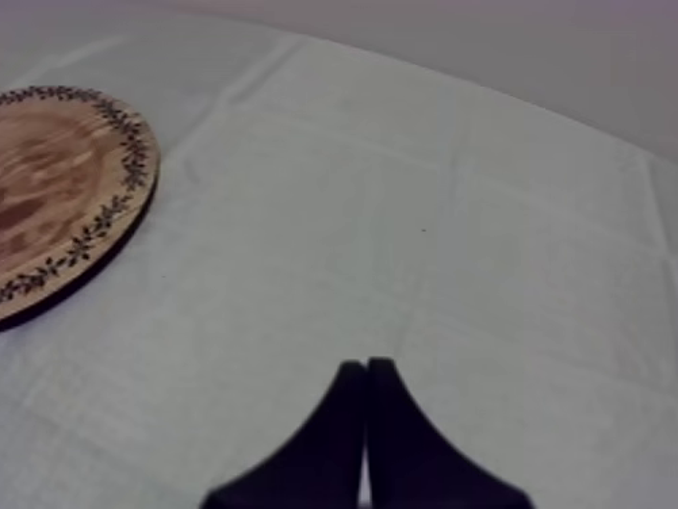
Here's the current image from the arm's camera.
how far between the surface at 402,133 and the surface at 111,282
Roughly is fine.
roughly 30 centimetres
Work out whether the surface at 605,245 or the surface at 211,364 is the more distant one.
the surface at 605,245
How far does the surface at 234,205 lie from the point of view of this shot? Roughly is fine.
Somewhere near 39 centimetres.
